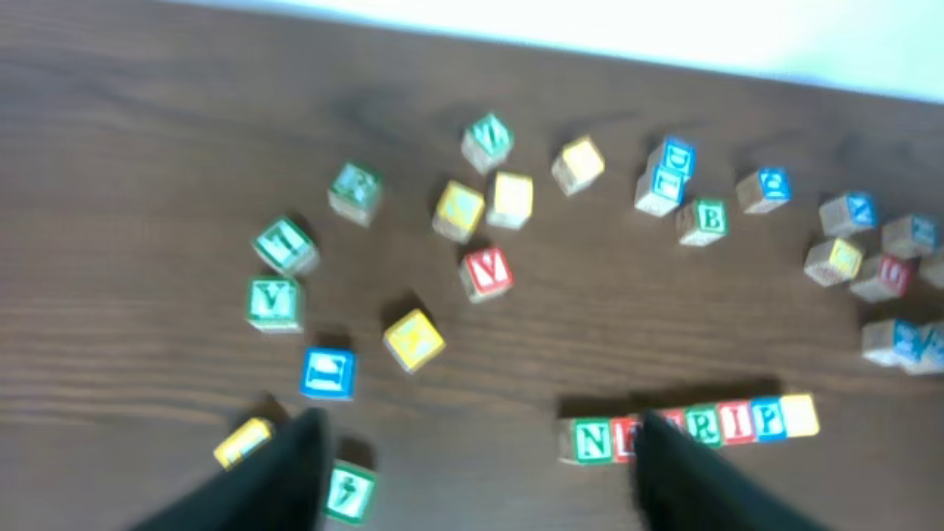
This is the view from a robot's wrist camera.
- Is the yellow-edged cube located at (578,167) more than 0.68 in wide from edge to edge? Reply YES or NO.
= YES
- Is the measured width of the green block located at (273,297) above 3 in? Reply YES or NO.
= NO
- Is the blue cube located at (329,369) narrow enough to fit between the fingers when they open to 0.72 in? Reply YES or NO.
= NO
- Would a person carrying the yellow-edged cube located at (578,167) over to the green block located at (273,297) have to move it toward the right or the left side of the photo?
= left
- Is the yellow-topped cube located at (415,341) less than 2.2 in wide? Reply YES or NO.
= YES
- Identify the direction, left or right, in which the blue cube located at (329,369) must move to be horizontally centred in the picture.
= right
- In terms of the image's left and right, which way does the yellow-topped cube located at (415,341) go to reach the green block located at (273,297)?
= left
